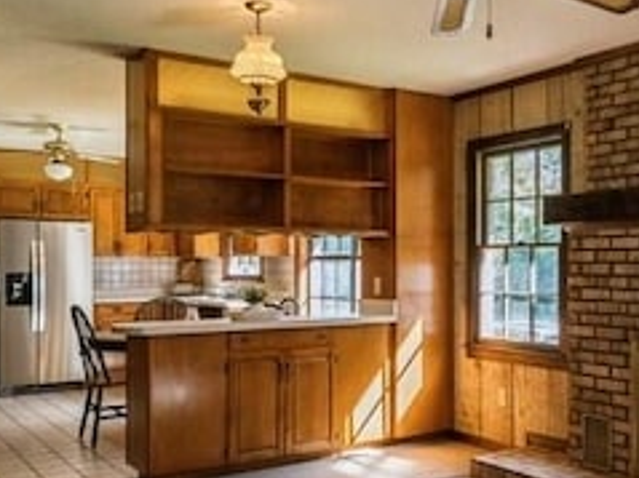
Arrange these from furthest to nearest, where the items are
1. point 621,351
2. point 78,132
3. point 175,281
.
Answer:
point 175,281 → point 78,132 → point 621,351

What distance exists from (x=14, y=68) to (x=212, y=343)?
2.21 m

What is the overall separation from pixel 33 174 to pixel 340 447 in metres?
5.39

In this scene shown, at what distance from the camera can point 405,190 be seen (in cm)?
624

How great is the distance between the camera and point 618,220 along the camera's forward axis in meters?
4.66

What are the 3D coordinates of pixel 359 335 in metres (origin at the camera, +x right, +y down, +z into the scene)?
(0.29, 0.66, 6.02)

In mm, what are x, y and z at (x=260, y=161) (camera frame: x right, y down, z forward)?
(-363, -511, 5926)

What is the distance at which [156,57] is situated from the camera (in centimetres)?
539

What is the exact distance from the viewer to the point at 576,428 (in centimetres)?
506

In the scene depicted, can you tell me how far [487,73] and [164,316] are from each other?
4586mm

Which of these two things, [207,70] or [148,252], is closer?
[207,70]

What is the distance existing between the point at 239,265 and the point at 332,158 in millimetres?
3930

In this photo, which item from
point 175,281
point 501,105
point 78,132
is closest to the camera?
point 501,105

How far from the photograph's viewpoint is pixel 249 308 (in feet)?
21.8

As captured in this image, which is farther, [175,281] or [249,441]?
[175,281]

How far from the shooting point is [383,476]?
529cm

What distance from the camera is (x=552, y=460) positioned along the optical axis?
202 inches

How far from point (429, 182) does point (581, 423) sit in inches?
84.3

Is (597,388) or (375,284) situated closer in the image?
(597,388)

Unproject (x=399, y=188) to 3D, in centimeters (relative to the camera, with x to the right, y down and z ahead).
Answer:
(59, -36, 622)

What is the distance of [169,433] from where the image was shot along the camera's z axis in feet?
17.4

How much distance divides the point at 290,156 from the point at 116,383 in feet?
13.2

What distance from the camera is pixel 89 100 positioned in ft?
22.9
